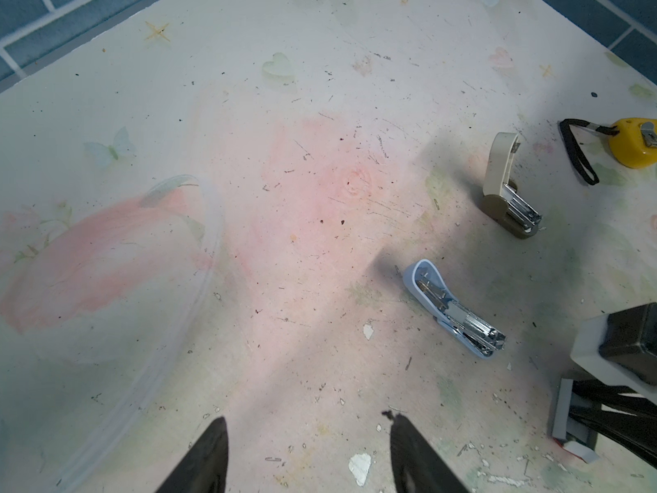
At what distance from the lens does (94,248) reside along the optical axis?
225 mm

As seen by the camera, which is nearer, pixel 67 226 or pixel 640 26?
pixel 67 226

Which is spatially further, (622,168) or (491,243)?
(622,168)

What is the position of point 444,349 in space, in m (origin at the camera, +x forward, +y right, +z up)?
(0.257, 0.106, -0.090)

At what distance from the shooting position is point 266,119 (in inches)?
11.90

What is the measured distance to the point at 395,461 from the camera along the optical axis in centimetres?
8.3

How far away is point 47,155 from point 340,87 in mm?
302

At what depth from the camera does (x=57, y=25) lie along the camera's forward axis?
295 mm

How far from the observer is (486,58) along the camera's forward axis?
0.40 metres

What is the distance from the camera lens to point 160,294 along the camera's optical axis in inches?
8.80

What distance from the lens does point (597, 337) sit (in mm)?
182

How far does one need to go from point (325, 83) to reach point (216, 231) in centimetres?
20.7

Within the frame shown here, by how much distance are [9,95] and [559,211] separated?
1.913 ft

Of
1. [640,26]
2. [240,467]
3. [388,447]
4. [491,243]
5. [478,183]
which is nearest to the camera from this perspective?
[240,467]

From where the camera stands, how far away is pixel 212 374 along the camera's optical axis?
0.695ft

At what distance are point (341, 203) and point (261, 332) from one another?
0.14 meters

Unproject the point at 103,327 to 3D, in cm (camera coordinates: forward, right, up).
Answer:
(20.7, -18.3, -6.1)

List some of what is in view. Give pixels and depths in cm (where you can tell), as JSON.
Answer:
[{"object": "beige stapler", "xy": [504, 183], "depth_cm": 28.8}, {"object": "yellow tape measure", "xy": [641, 142]}]
